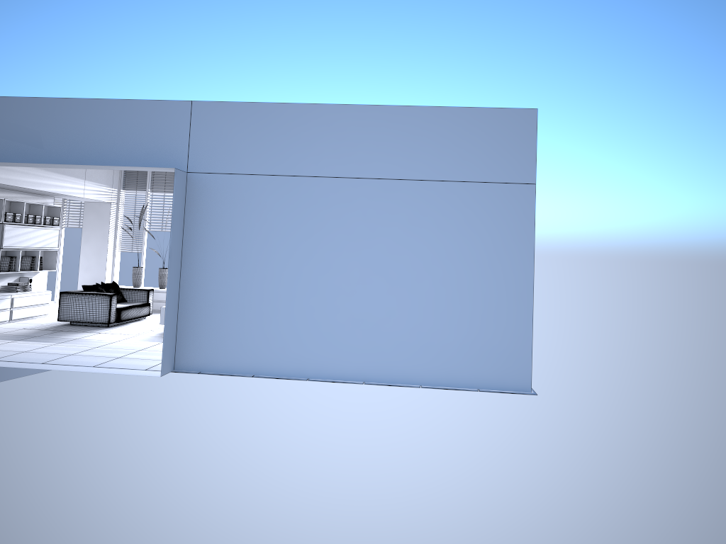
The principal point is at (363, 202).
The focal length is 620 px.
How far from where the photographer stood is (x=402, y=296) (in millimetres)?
6801

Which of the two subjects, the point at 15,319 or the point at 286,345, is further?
the point at 15,319

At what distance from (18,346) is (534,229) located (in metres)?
6.58

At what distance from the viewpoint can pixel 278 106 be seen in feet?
23.3

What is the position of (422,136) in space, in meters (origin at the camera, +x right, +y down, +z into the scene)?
(0.66, -0.74, 6.93)

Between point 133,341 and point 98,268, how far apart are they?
500 centimetres

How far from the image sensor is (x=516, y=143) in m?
6.83

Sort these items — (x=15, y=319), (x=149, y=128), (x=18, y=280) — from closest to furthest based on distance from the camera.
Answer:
1. (x=149, y=128)
2. (x=15, y=319)
3. (x=18, y=280)

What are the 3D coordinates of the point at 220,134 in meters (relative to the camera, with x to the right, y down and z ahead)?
(-1.62, -0.77, 7.13)

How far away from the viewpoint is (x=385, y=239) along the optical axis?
22.5 ft

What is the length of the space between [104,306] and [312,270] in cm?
487

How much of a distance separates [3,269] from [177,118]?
569 cm

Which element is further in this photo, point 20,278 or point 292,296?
point 20,278

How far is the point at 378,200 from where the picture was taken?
6.91 metres

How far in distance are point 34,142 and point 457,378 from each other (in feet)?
18.2

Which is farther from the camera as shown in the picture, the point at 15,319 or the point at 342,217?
the point at 15,319

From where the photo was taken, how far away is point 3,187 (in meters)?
10.5

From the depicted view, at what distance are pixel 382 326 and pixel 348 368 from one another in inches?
23.0

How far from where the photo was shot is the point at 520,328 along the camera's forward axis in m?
6.67

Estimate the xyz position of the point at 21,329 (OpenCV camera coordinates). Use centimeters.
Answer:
(-519, 193, 950)

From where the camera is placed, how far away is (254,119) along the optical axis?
711 centimetres

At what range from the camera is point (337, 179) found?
6.97 meters

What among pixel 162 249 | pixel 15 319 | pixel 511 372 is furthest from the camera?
pixel 162 249
